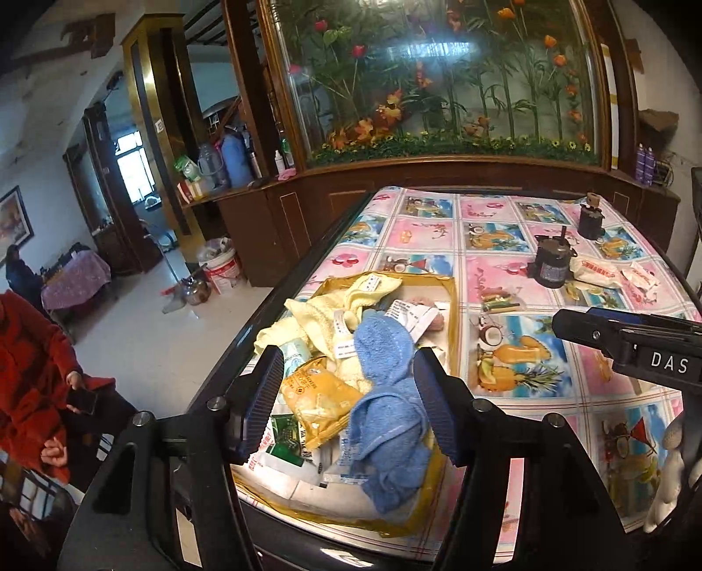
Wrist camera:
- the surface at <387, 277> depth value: 0.355 m.
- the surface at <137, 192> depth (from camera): 3.323 m.
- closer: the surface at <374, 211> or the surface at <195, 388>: The surface at <374, 211>.
